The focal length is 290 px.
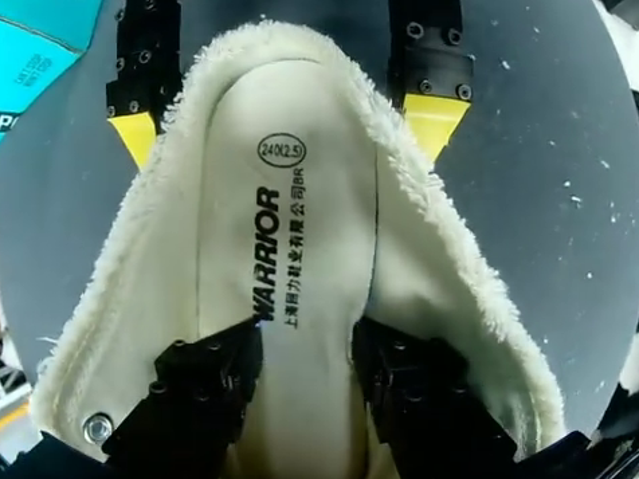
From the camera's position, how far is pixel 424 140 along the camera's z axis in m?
0.069

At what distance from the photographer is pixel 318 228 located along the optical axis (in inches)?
3.68

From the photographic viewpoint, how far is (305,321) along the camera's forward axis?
0.099m

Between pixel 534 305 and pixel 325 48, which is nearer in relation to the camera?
pixel 325 48

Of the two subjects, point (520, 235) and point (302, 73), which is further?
point (520, 235)

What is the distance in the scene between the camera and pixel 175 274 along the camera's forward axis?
0.279 ft

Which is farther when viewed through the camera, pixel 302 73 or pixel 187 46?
pixel 187 46

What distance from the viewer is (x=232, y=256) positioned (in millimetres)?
97

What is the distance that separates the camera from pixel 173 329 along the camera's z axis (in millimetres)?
85

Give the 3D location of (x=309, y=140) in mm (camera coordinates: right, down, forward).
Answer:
(-3, -32, 87)

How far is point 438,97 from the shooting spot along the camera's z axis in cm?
6.2

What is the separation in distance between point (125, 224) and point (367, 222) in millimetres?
72

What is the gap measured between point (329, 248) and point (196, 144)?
0.187 feet

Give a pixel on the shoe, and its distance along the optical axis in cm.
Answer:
[300,282], 9.7 cm

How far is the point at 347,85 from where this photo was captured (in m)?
0.073

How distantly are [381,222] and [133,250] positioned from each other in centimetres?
7.3

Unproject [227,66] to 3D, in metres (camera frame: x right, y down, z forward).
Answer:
(-0.029, -0.055, 0.075)

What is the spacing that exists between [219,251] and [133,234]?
1.40 inches
